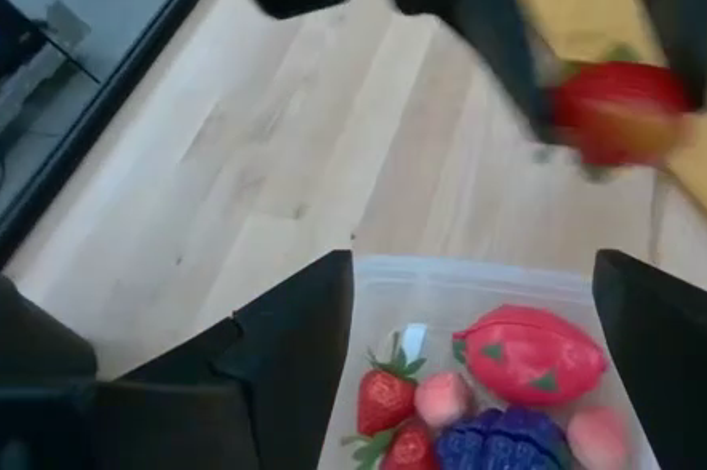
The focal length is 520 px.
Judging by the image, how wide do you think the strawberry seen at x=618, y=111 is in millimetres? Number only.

22

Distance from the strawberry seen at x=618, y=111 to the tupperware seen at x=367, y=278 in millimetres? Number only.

223

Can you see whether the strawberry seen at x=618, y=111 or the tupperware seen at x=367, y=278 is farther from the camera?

tupperware

